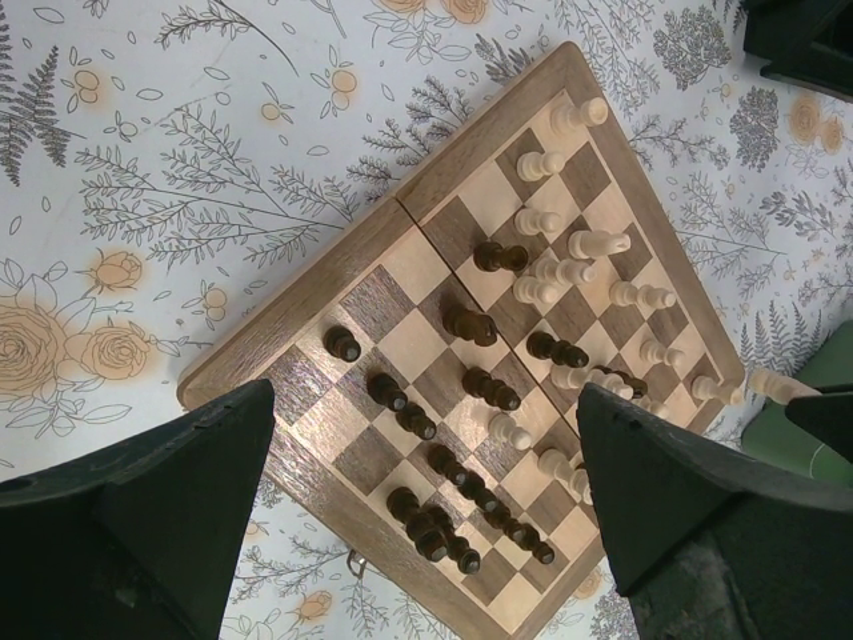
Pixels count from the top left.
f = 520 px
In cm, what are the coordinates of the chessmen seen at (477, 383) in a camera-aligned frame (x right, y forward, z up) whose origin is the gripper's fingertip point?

(3.0, 14.2, -1.3)

